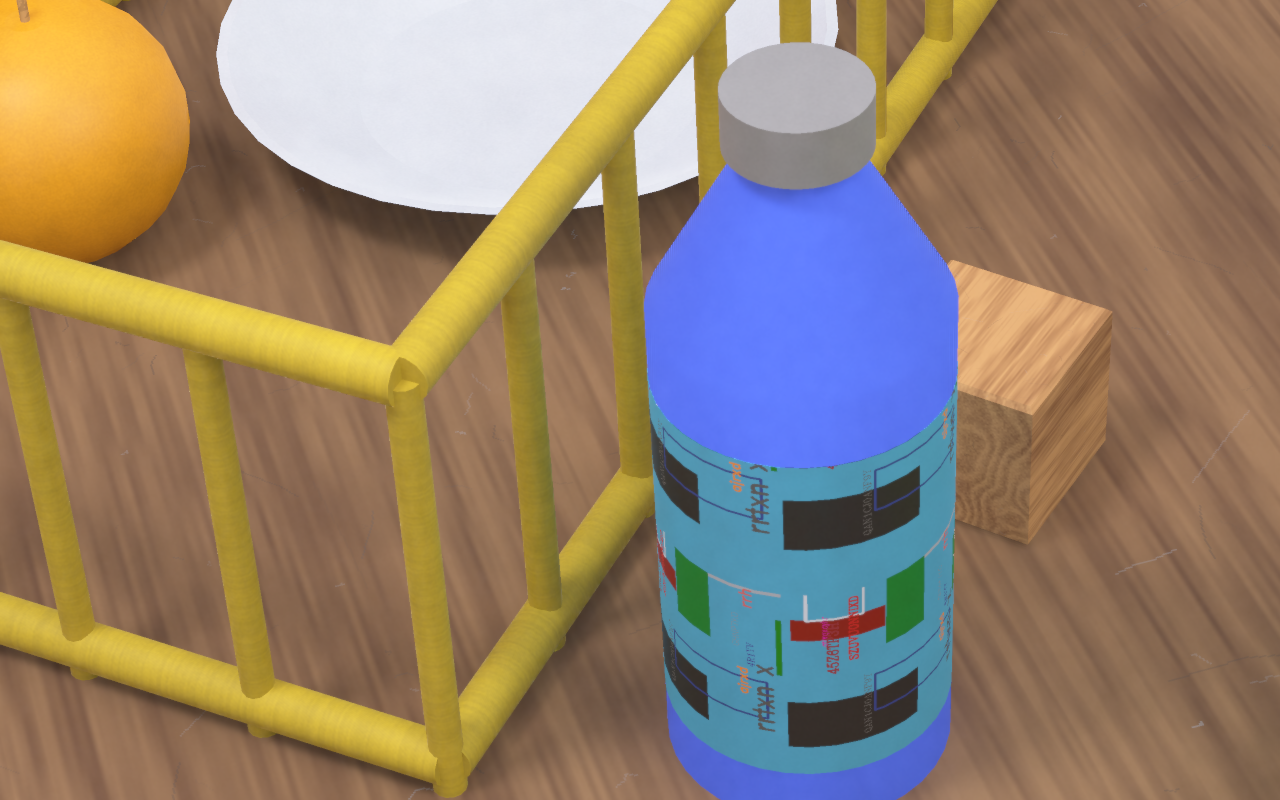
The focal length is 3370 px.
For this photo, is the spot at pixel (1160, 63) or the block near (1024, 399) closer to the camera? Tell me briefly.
Looks like the block near (1024, 399).
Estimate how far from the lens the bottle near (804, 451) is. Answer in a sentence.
It's roughly 65.6cm from the lens.
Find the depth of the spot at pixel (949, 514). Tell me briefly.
69.4cm.
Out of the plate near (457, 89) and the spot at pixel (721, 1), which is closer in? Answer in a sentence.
That's the spot at pixel (721, 1).
